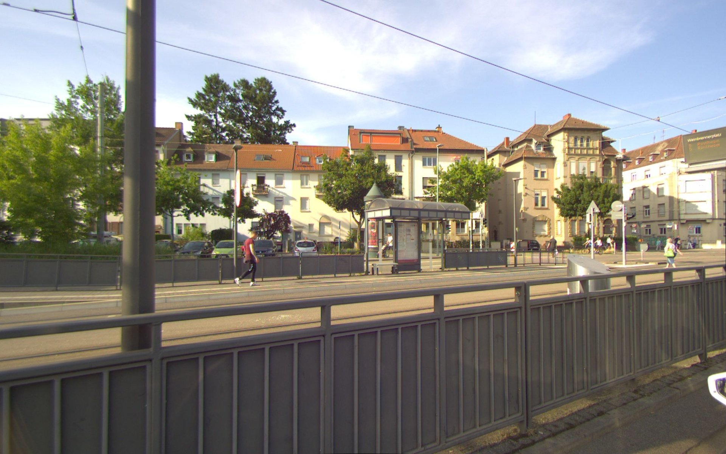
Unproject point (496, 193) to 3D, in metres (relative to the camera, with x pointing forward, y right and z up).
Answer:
(56.40, 19.84, 5.33)

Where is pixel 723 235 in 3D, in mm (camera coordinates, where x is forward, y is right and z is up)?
(60748, 58344, -981)

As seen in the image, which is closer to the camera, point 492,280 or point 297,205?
point 492,280

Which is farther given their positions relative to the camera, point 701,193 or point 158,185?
point 701,193

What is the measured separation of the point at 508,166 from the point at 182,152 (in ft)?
148

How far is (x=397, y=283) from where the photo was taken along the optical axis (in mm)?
12427

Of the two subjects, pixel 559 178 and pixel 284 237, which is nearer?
pixel 284 237

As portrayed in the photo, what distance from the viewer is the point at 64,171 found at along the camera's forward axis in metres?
19.1

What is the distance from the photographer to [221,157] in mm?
48263

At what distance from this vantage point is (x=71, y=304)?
8.24m

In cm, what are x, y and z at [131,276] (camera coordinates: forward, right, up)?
(1130, -713, -137)

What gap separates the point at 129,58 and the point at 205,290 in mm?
9222

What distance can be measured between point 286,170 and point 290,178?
1.06m

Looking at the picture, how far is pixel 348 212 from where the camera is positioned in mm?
48849

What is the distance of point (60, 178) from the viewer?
19269 millimetres

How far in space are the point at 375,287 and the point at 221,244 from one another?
17.9 m

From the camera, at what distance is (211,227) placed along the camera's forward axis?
1619 inches

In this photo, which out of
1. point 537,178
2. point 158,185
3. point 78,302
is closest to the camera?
point 78,302

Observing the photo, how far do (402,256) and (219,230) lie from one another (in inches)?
1197

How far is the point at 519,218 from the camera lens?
51716 mm

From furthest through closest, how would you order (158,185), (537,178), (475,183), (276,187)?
1. (537,178)
2. (276,187)
3. (475,183)
4. (158,185)

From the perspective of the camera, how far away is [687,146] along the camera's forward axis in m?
7.85

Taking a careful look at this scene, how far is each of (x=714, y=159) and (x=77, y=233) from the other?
26769 mm
